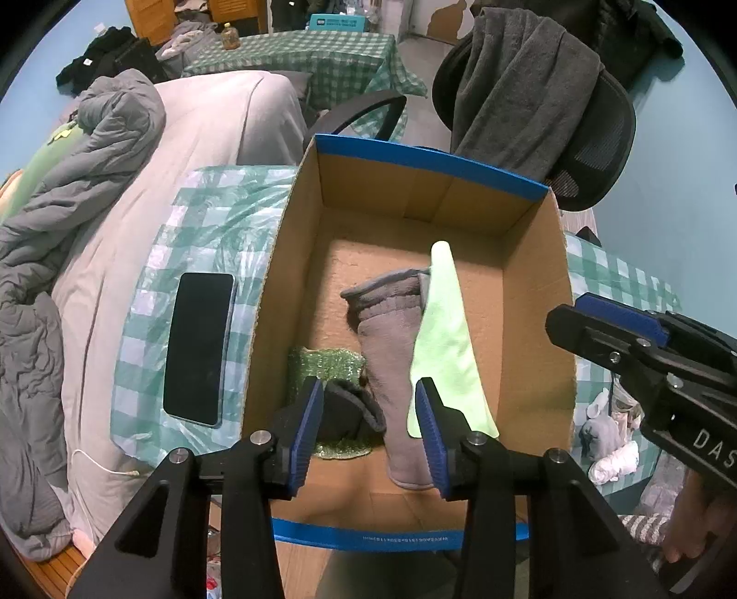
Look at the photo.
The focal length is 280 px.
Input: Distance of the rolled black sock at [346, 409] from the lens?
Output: 21.5 cm
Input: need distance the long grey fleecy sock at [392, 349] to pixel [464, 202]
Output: 16.6 cm
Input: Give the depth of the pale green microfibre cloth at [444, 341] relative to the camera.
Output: 23.4 cm
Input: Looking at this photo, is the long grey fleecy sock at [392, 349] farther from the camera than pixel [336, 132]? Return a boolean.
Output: false
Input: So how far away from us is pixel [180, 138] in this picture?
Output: 62.8 cm
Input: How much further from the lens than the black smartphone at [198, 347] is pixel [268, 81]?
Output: 48.3 cm
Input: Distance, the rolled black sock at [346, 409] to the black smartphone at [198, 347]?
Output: 16.9 cm
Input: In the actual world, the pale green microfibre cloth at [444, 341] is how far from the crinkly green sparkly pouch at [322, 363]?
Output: 10.9 cm
